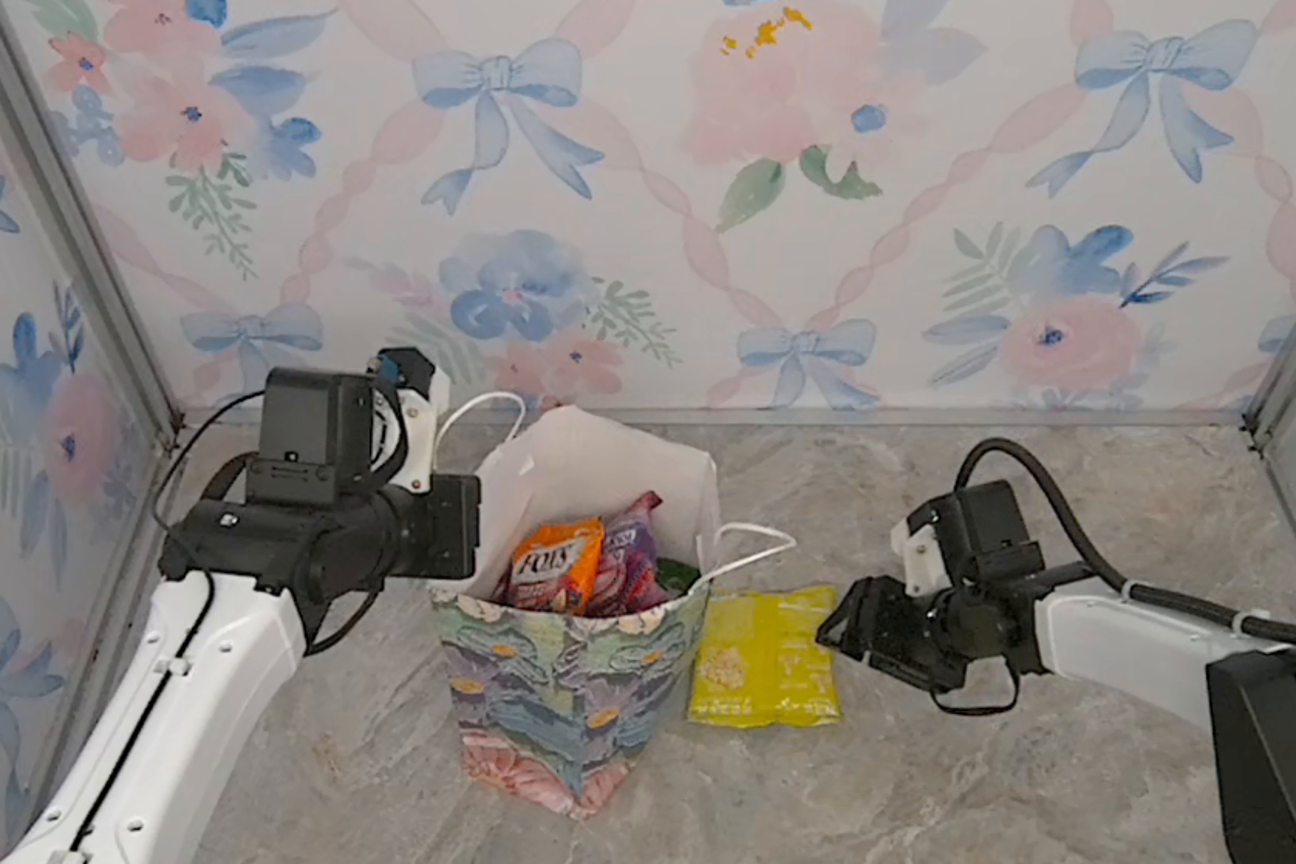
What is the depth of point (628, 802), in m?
0.956
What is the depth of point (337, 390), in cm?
63.2
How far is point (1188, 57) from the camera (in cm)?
96.4
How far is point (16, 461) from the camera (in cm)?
100.3
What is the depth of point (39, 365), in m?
1.047
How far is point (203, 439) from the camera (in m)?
0.658
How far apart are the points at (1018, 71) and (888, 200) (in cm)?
15.5
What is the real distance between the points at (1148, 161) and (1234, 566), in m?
0.390
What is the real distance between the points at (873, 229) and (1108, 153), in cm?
21.4
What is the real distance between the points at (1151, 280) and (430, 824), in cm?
86.0
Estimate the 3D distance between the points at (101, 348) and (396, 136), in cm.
38.2
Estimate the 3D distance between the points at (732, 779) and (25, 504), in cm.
65.9
